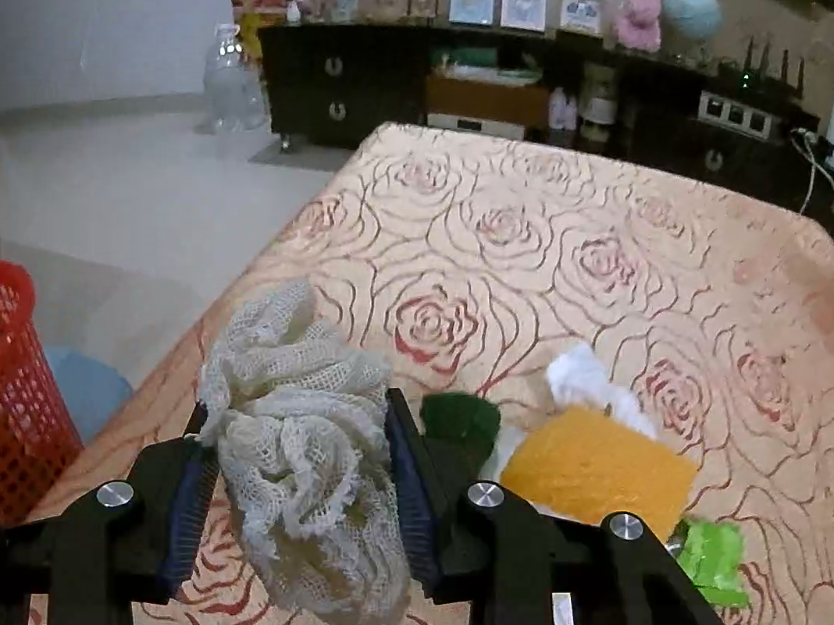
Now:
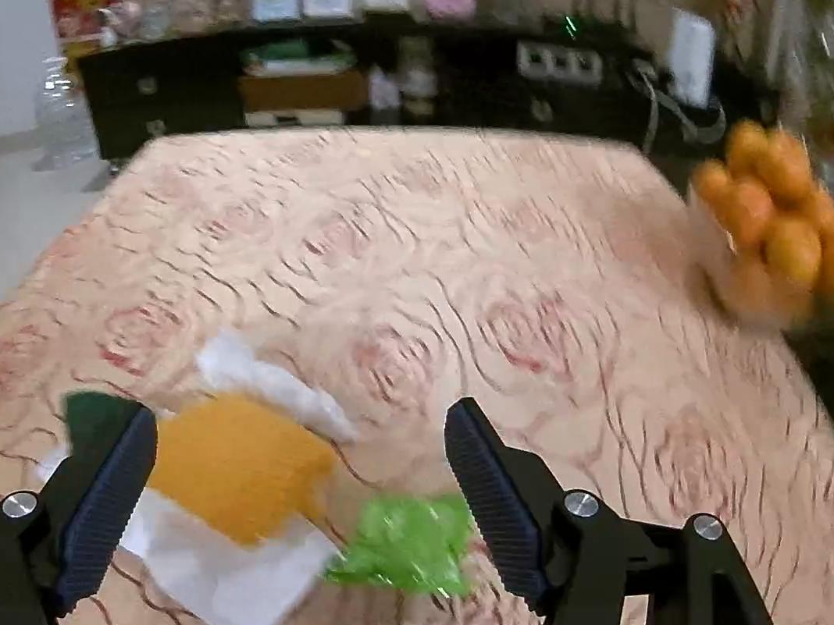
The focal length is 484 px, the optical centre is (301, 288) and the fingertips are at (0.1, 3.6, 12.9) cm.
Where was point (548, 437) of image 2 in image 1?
[782, 480]
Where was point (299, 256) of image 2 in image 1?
[577, 275]
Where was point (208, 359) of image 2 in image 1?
[558, 372]
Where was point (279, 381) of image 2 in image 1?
[631, 404]
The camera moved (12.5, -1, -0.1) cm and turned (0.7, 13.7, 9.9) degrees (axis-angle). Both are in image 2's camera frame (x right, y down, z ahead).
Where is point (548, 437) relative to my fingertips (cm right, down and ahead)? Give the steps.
In image 1: (782, 480)
Lens distortion: too large to triangulate
Estimated depth ≈ 22.0 cm
Right of the camera ≈ 12.9 cm
Down from the camera ≈ 7.8 cm
From the fingertips = (right, down, depth) - fingertips = (12.9, 7.8, 22.0) - (0.1, 3.6, 12.9) = (12.8, 4.2, 9.1) cm
Would the fingertips close on that exact spot? no
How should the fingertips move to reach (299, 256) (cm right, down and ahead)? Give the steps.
In image 1: (577, 275)
Lens distortion: too large to triangulate
Estimated depth ≈ 36.7 cm
Right of the camera = (x - centre x) * depth / focal length = (299 - 301) * 36.7 / 484 = -0.2 cm
Down from the camera = (y - centre y) * depth / focal length = (256 - 288) * 36.7 / 484 = -2.4 cm
From the fingertips = (right, down, depth) - fingertips = (-0.2, -2.4, 36.7) - (0.1, 3.6, 12.9) = (-0.3, -6.0, 23.8) cm
Would the fingertips close on that exact spot? no
